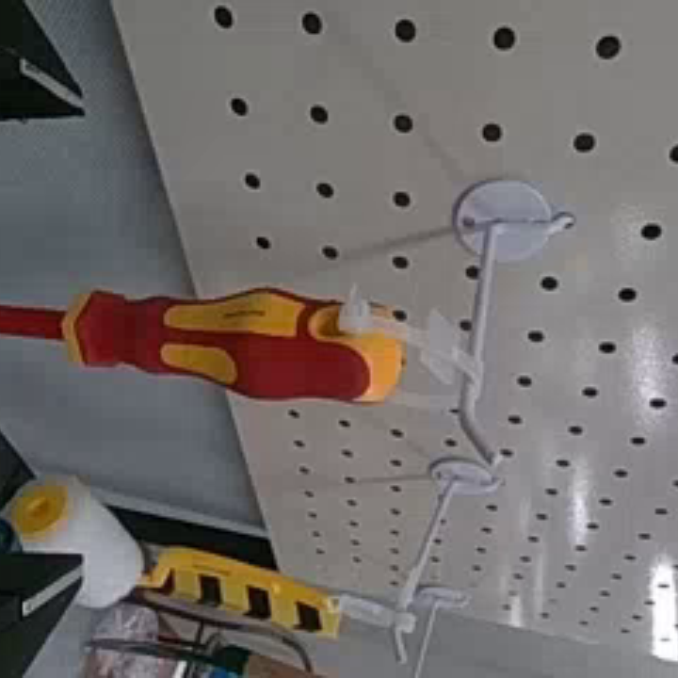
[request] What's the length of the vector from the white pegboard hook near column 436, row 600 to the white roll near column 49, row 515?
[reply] around 29.5 centimeters
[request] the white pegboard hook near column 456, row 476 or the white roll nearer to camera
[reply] the white roll
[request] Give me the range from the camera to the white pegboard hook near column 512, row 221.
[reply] around 21.5 centimeters
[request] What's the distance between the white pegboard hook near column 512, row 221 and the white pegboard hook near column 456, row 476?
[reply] around 17.2 centimeters
